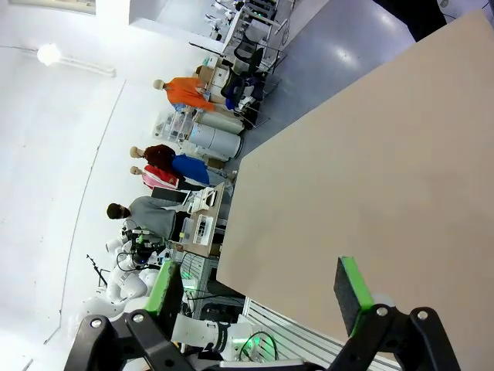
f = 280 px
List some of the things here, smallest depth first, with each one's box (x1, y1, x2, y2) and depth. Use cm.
- white plastic object: [194, 215, 214, 246]; 226.6 cm
- cardboard box: [198, 66, 214, 83]; 376.0 cm
- black office chair: [221, 68, 270, 128]; 378.2 cm
- black office chair: [233, 34, 281, 73]; 391.1 cm
- white barrel: [189, 123, 241, 158]; 442.3 cm

